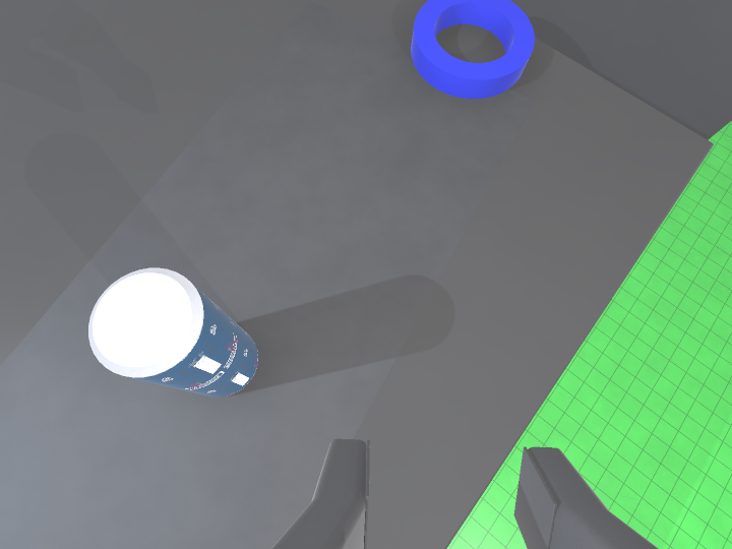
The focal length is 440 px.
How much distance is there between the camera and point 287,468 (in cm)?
30.5

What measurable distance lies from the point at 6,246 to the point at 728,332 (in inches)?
51.16

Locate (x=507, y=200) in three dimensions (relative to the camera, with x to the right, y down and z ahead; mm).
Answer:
(124, -64, 381)

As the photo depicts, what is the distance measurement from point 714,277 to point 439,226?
40.19 inches

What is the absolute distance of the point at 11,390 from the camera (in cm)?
31.8

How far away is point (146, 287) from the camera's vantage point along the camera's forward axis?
8.18 inches

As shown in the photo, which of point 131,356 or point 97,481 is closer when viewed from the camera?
point 131,356

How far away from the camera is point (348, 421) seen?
1.039ft

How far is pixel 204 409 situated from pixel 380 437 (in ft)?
0.423

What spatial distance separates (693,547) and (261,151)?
3.526ft

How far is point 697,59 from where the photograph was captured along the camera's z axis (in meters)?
0.435

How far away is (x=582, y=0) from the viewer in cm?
46.6

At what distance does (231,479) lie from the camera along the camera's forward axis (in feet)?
0.991

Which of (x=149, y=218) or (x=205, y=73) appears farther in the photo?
(x=205, y=73)

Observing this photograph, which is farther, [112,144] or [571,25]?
[571,25]

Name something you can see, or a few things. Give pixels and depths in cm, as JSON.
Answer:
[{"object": "can", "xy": [170, 336], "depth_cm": 20.0}]

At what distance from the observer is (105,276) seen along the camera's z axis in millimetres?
349

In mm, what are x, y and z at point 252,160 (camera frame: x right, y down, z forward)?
(-101, -102, 389)
